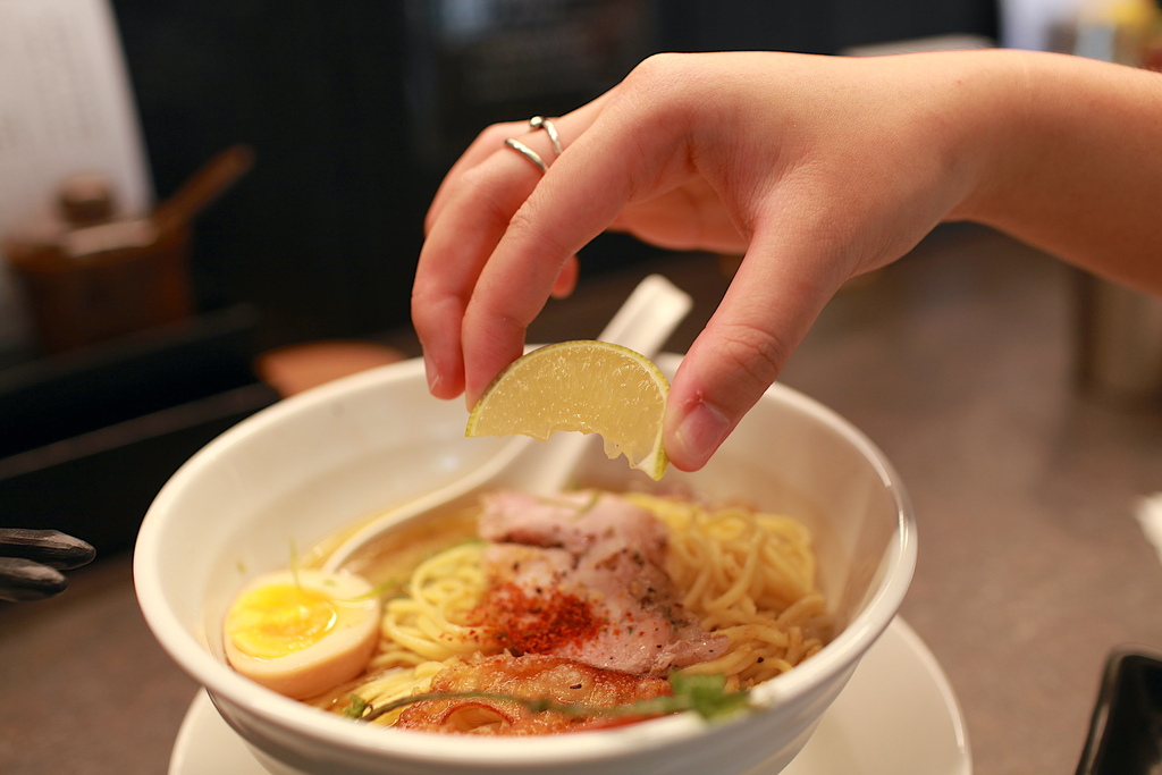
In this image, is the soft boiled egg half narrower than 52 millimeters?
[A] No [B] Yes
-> B
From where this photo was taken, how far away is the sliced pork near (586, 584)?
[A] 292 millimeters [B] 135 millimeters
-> A
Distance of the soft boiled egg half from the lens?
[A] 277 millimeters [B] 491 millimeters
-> A
